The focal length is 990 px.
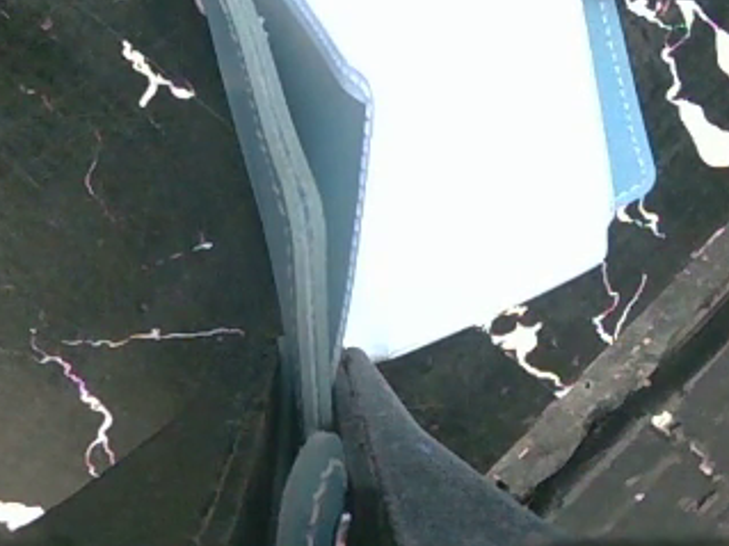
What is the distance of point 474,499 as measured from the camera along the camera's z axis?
8.7cm

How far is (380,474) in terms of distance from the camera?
9.3 cm

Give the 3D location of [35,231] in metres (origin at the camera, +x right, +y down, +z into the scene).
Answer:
(-0.062, -0.008, 0.182)

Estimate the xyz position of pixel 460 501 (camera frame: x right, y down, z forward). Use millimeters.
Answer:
(8, 20, 86)

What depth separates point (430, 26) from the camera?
0.18 meters

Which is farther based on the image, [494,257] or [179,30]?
[494,257]

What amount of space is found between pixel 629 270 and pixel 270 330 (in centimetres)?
8.9

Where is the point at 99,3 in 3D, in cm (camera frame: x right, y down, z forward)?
(-4.6, -4.6, 16.7)

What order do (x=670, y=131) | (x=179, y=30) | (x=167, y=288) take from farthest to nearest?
(x=670, y=131) > (x=167, y=288) > (x=179, y=30)

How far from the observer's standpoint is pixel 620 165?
21.8cm

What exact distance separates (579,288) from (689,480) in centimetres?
8.7

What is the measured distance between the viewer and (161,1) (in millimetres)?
171

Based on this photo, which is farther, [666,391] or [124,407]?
[666,391]

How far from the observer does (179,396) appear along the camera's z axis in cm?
21.0

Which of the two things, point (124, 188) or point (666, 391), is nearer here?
point (124, 188)

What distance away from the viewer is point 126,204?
7.32 inches

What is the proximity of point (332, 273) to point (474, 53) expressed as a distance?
0.247 ft

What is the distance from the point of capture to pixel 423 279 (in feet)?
0.66

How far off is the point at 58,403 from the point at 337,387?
94mm

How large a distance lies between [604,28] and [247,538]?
0.14 m

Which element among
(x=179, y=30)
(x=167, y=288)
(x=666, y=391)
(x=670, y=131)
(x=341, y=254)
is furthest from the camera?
(x=666, y=391)

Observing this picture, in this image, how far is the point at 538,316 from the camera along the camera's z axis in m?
0.23

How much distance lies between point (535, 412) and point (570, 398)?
11mm
